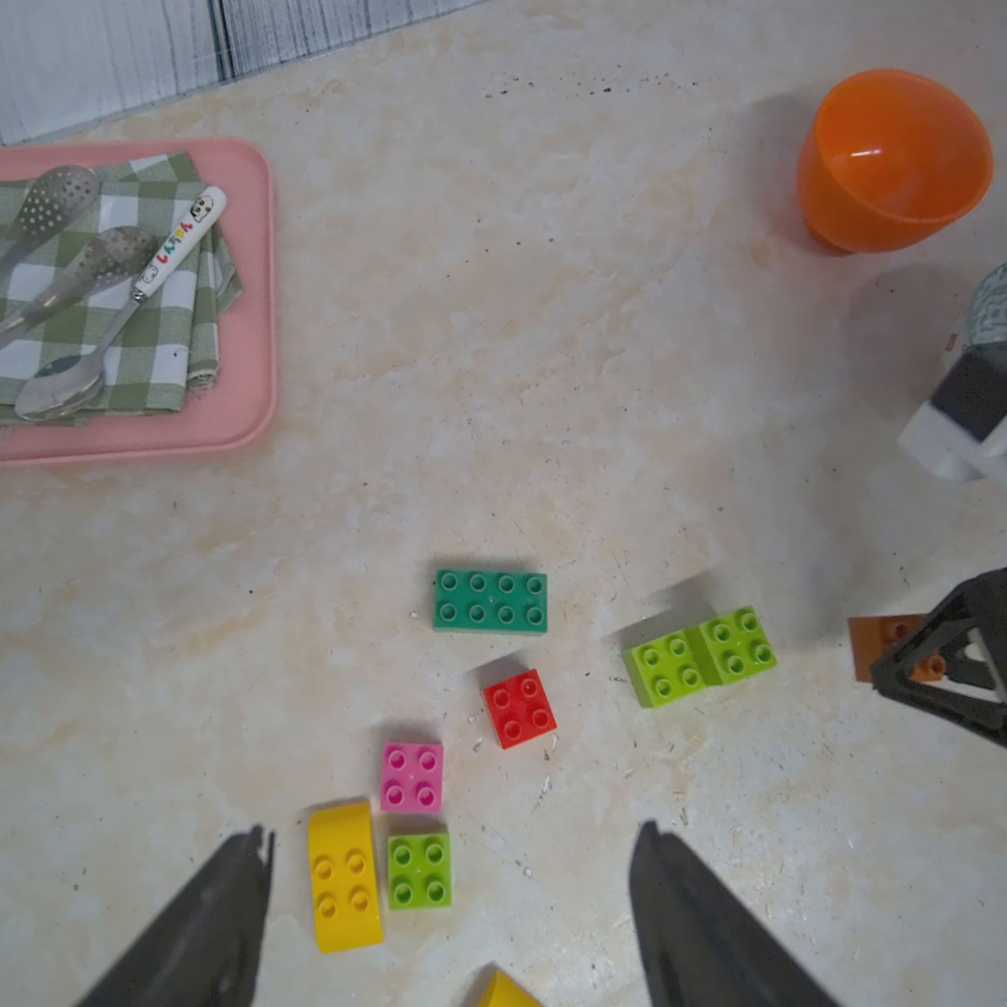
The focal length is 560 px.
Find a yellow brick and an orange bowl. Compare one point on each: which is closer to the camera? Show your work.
Yellow brick: pixel (341, 829), depth ~ 28.6 cm
Orange bowl: pixel (898, 161), depth ~ 37.5 cm
Comparison: 28.6 < 37.5
Closer: yellow brick
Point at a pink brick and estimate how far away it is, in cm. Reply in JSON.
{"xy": [414, 762], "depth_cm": 29.2}
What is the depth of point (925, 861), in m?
0.30
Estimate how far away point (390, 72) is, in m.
0.41
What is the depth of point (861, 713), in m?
0.32
